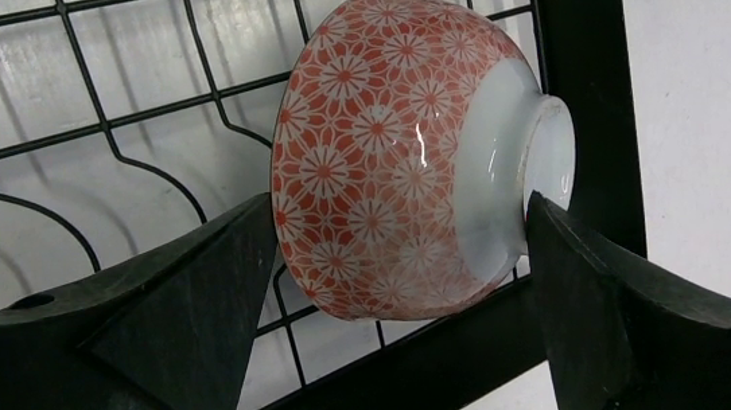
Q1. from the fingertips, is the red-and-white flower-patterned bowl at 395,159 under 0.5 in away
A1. no

